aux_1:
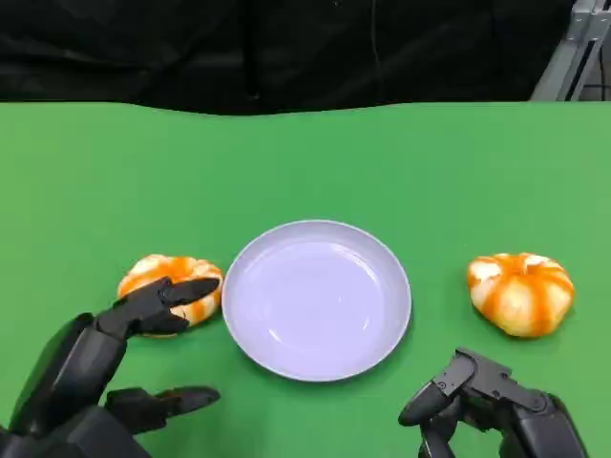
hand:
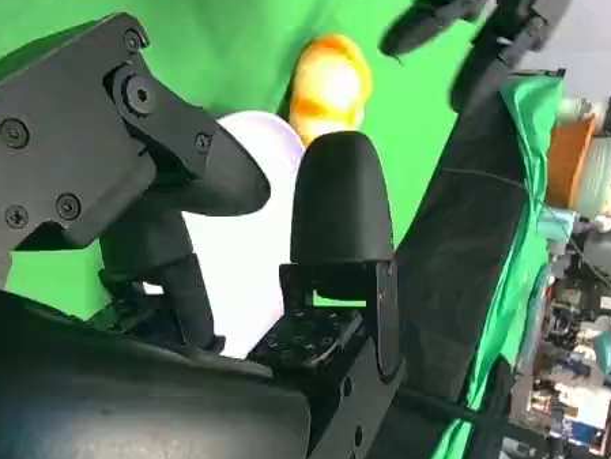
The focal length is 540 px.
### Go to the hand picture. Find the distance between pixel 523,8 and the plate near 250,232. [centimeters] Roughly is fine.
Roughly 23 cm.

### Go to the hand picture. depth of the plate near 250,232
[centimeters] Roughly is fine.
Close to 41 cm.

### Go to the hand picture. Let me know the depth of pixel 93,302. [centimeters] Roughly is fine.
Its depth is about 29 cm.

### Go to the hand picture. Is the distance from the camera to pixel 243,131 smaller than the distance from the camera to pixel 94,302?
no

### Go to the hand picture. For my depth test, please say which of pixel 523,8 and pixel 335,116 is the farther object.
Pixel 335,116, by depth.

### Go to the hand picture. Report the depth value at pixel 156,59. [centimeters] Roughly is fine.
30 cm or so.

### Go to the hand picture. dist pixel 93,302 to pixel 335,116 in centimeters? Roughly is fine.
About 22 cm, straight-line.

